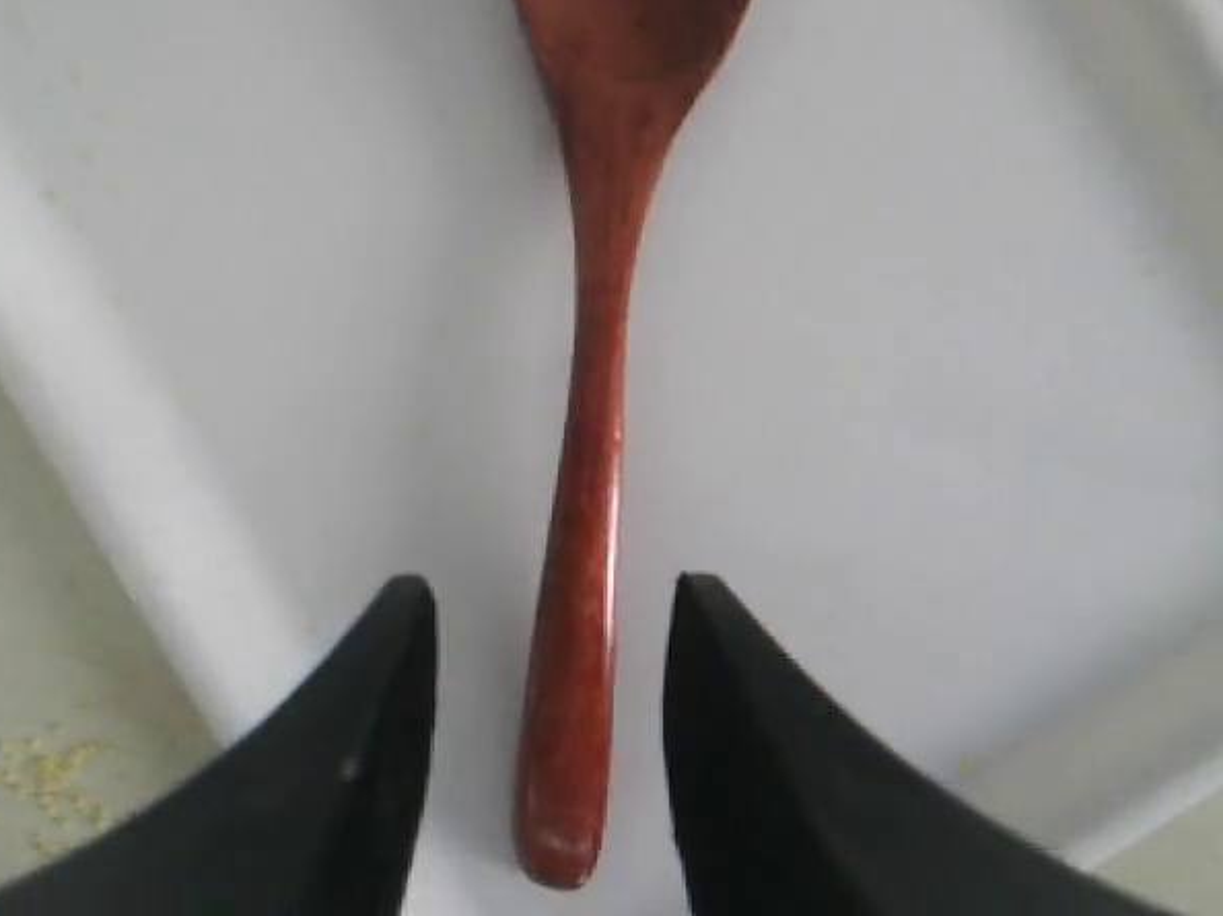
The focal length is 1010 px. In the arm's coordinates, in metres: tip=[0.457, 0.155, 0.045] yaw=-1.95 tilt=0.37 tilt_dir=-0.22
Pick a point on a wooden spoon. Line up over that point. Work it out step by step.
Wooden spoon: at (631, 11)
Going straight down, the gripper lands at: (565, 589)
Error right in the picture ≈ 0.008 m
Error up in the picture ≈ 0.086 m
Picture right, in the arm's axes = (cos(yaw), sin(yaw)) = (cos(-1.95), sin(-1.95)) = (-0.370, -0.929)
Picture up, in the arm's axes = (-sin(yaw), cos(yaw)) = (0.929, -0.370)
Move = error right × picture right + error up × picture up = 0.008 × (-0.370, -0.929) + 0.086 × (0.929, -0.370) = (0.077, -0.039) m
Goal = tip + move = (0.457, 0.155) + (0.077, -0.039) = (0.534, 0.116) m
Distance to move = √(0.077² + (-0.039)²) = 0.086 m
Lined up already (within 0.02 m)? 0.086 ≥ 0.02, so no
